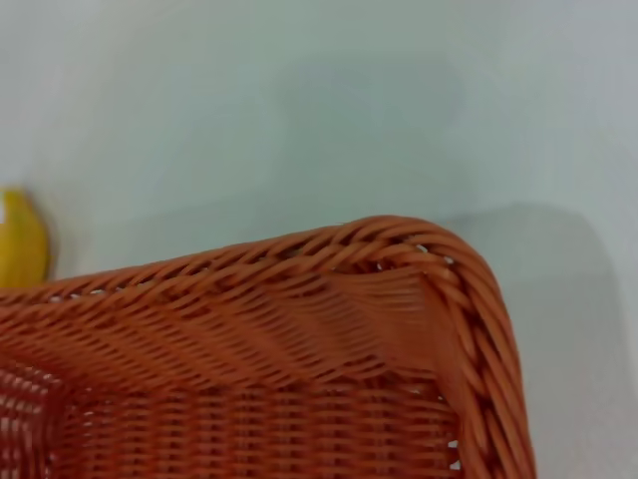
what is distance of point (439, 213) to the camera
a) 76.4 inches
b) 40.0 inches
c) 20.9 inches
d) 11.0 inches

d

what is distance of point (206, 240) to the camera
a) 7.1 inches
b) 12.9 inches

b

Tell me the distance between point (439, 213) and point (206, 240).
a) 5.0 inches
b) 3.2 inches

a

